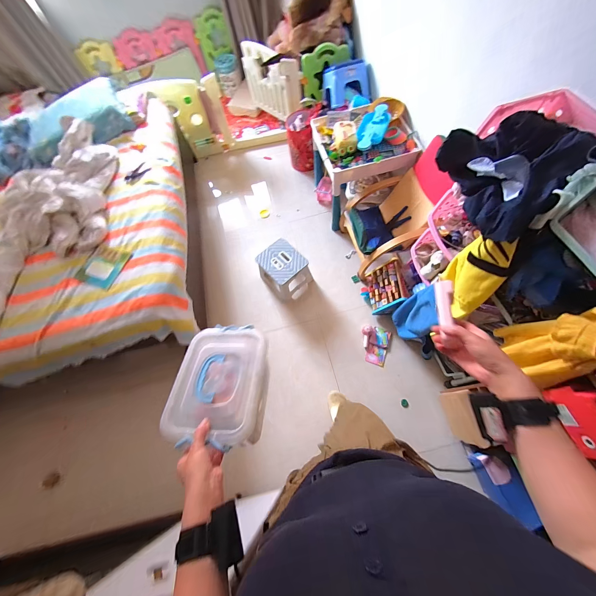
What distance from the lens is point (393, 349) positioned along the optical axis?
1.427 metres

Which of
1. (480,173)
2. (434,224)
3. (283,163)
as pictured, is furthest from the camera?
(283,163)

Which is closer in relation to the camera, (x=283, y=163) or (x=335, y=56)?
(x=335, y=56)

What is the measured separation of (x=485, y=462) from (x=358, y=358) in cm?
67.2

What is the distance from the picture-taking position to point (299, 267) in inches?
56.44

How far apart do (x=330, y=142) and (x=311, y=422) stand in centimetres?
166.2

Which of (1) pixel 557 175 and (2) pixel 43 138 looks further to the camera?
(2) pixel 43 138

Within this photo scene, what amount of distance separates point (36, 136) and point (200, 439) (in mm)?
2345

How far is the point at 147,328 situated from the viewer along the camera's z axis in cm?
117.6

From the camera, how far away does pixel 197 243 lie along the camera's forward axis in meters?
1.609

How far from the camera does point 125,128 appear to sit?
171.3 centimetres

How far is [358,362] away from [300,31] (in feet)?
7.635

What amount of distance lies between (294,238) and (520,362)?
57.89 inches

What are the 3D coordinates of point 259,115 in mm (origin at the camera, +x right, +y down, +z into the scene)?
(-367, -1722, 2379)

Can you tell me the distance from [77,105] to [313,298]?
1975 millimetres

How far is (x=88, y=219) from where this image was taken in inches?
51.63

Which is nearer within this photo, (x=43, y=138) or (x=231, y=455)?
(x=231, y=455)

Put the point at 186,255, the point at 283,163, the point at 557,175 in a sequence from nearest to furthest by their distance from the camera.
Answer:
the point at 557,175, the point at 186,255, the point at 283,163

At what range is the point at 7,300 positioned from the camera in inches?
45.43

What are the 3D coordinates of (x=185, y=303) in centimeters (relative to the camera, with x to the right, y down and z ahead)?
(-55.9, 2.9, 125.0)

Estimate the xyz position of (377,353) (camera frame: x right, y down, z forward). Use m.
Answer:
(0.456, 0.315, 1.440)

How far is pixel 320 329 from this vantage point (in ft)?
4.999

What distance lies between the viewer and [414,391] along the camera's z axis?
1.344 metres
